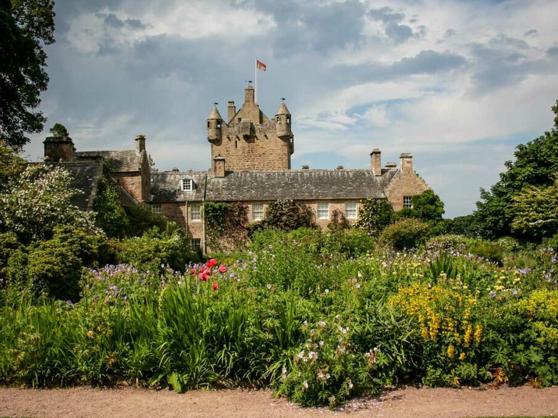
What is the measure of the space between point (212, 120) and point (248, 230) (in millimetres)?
12146

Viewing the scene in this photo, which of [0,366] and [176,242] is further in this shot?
[176,242]

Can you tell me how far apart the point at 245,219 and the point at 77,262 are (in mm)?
20477

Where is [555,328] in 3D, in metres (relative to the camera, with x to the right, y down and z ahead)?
(4.00, 1.73, 7.00)

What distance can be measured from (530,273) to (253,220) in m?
22.5

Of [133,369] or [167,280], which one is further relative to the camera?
[167,280]

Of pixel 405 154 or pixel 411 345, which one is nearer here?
pixel 411 345

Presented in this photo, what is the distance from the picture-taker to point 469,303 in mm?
7247

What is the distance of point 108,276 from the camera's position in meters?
10.0

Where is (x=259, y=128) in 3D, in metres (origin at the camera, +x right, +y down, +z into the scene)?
(-1.60, -6.53, 38.69)

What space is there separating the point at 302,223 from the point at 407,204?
702 centimetres

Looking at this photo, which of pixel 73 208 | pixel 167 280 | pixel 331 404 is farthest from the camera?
pixel 73 208

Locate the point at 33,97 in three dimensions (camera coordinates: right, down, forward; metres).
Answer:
(-11.99, -5.47, 22.91)

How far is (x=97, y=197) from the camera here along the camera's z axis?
64.7 feet

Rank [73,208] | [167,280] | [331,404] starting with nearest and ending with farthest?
[331,404] < [167,280] < [73,208]

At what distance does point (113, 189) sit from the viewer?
2224cm

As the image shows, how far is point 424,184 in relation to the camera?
31389mm

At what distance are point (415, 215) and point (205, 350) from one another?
1023 inches

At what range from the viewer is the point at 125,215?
2267 centimetres

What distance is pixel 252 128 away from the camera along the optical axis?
38.6 m

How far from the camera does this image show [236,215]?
102ft

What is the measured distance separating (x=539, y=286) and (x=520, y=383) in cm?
290

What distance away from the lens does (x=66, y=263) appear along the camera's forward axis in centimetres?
1055
